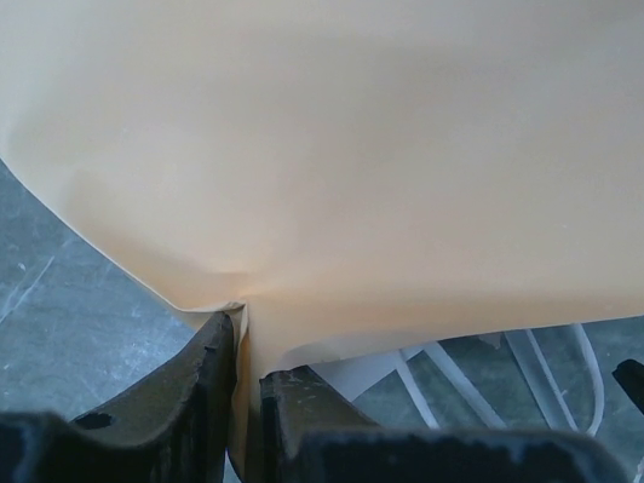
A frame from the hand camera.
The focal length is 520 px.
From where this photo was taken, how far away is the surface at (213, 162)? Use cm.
Close to 21.0 centimetres.
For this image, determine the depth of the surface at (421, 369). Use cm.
Approximately 25.5 centimetres.
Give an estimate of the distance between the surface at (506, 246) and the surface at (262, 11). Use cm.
Approximately 13.2 centimetres.
